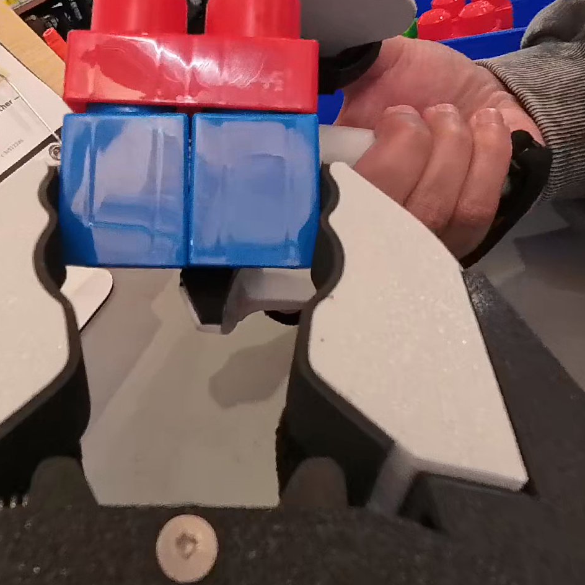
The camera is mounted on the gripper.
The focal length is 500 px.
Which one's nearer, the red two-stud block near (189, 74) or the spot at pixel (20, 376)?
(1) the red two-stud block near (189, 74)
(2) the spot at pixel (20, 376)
2
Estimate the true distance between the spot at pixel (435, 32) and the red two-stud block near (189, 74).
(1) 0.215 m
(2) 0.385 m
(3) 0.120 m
2
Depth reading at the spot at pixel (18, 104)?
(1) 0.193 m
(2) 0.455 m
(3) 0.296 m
3
